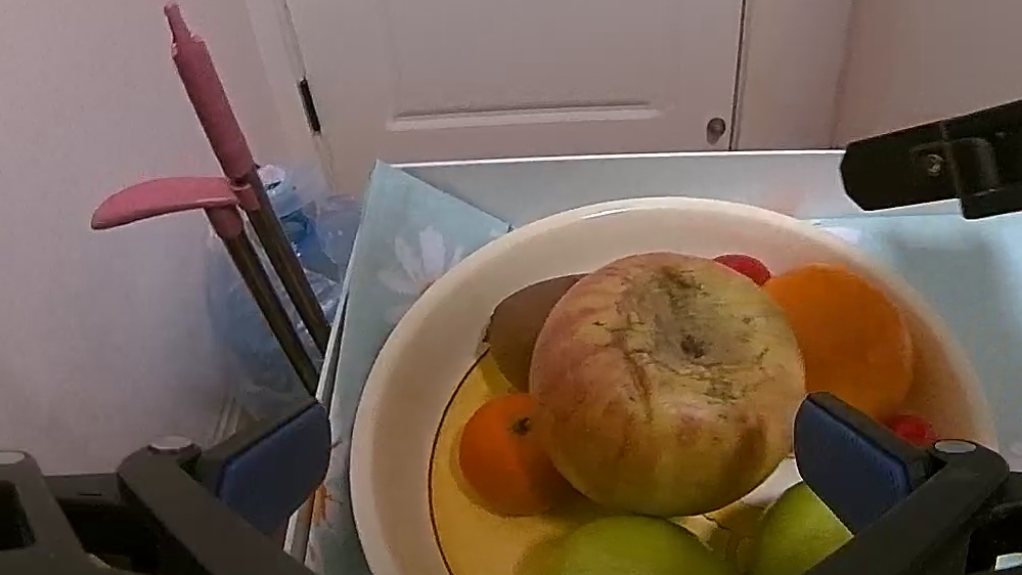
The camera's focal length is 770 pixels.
(1) Is the large yellow-green apple at (665,364) nearer to the camera than the brown kiwi at (518,318), or the other way round? Return JSON.
Solution: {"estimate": "large yellow-green apple"}
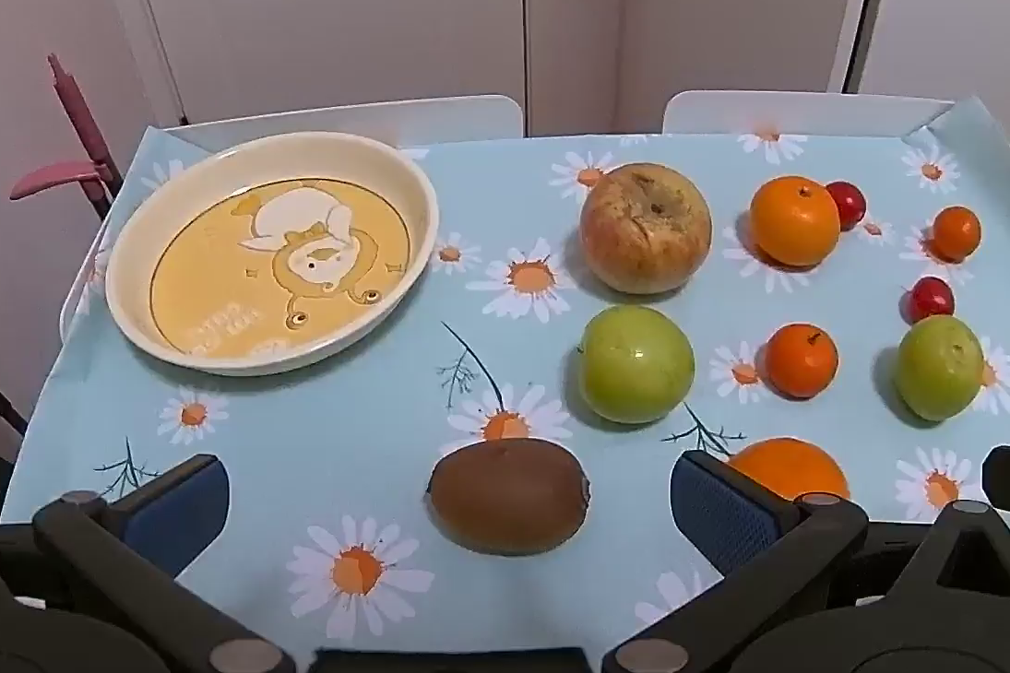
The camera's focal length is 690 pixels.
(2) Is the kiwi at (506,494) nearer to the camera than the cream plate at (276,253), or the other way round? Return JSON.
Solution: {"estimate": "kiwi"}
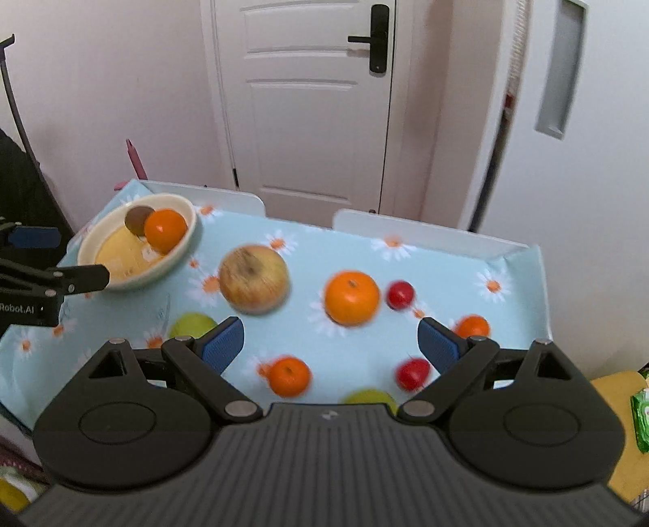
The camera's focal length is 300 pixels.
(3) Is the small orange at (352,297) nearer to the camera than the green apple at (194,324), or the other way round? Return JSON.
Solution: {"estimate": "green apple"}
